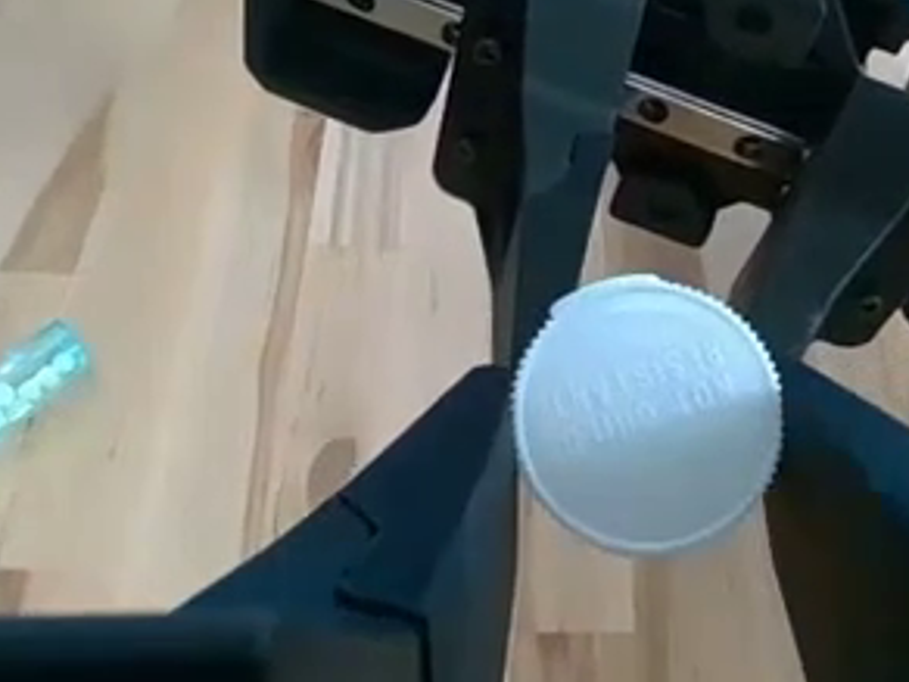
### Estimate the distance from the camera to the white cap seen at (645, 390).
Approx. 3.8 inches

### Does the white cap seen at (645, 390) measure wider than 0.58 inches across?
Yes

